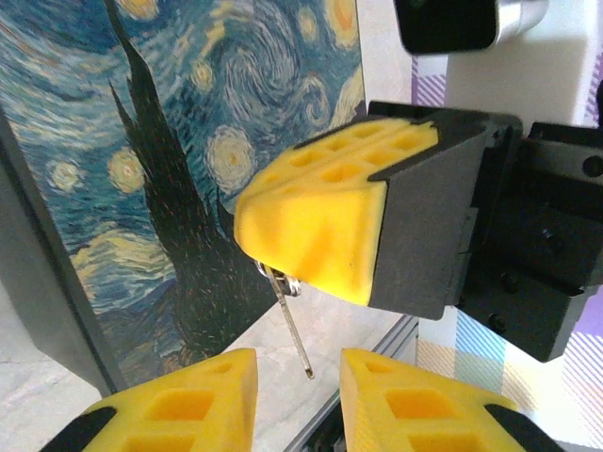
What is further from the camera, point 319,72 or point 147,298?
point 319,72

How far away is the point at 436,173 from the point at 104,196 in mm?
108

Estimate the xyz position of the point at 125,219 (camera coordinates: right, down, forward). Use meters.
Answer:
(-0.063, -0.003, 0.136)

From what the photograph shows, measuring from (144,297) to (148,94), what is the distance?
0.255 feet

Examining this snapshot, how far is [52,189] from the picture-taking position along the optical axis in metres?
0.12

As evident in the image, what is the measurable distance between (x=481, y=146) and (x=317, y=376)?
398mm

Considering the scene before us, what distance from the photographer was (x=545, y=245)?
10.7 centimetres

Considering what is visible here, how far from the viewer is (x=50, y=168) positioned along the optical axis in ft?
0.37

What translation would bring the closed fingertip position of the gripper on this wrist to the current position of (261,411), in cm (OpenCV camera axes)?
(-3.4, 14.3, 26.4)

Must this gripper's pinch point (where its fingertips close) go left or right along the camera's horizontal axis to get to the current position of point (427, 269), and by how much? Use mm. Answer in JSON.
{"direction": "right", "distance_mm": 36}

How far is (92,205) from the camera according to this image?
4.94 inches

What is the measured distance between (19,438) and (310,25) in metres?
0.28

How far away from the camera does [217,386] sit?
7.0 centimetres

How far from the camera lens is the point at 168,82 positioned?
0.473 ft

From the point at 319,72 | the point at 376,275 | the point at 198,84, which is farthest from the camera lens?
the point at 319,72

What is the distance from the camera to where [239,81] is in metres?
0.17

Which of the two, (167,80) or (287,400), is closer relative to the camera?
(167,80)

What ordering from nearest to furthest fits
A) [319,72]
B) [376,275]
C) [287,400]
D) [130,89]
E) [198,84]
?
[376,275]
[130,89]
[198,84]
[319,72]
[287,400]

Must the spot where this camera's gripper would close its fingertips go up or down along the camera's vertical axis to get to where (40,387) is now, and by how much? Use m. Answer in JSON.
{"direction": "down", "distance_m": 0.050}

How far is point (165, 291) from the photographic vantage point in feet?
0.50

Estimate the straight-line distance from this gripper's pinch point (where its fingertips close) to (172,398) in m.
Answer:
0.03

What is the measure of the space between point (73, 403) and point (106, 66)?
189 mm

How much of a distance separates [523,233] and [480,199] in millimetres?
16

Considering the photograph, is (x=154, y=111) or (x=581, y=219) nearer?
(x=581, y=219)

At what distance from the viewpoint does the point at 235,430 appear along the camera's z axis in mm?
64

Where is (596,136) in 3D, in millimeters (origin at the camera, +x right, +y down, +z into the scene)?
(84, -26, 103)

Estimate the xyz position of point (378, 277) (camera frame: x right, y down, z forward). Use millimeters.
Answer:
(22, 13, 97)
